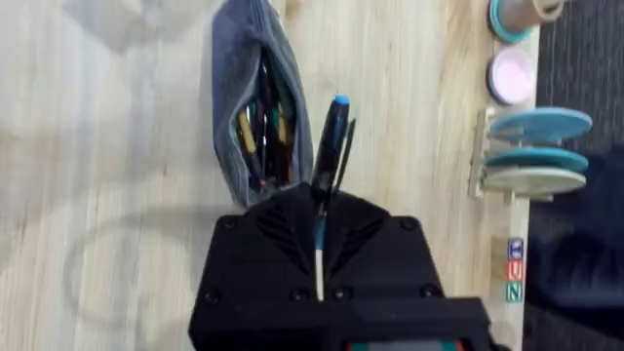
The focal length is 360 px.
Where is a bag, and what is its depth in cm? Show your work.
Pixel: (260, 126)
Opposite edges: (213, 108), (302, 91)
Apparent span = sqrt((302 - 213)^2 + (108 - 91)^2) = 91 px
Actual span: about 9.7 cm
Depth = focal length * actual span / apparent span = 360 * 9.7 / 91 = 38.4 cm
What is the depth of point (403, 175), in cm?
48.4
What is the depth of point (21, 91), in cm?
35.2
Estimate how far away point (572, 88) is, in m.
1.421
